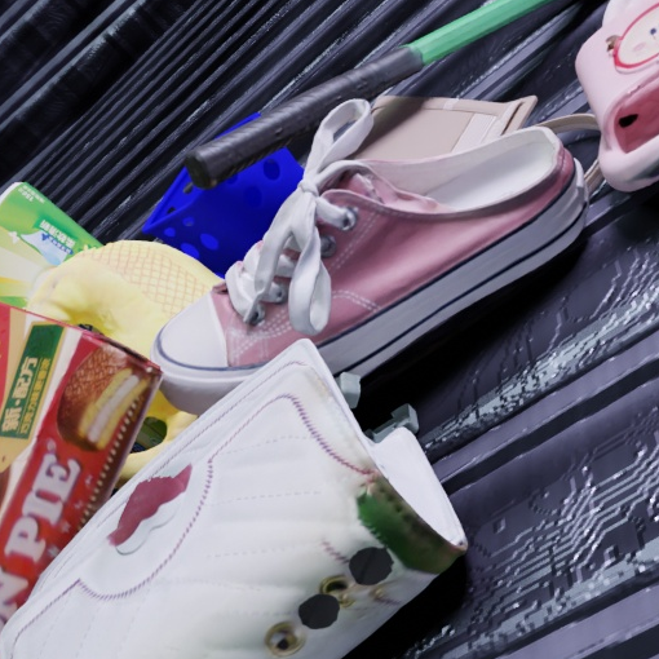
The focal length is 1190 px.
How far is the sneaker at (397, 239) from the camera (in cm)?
58.6
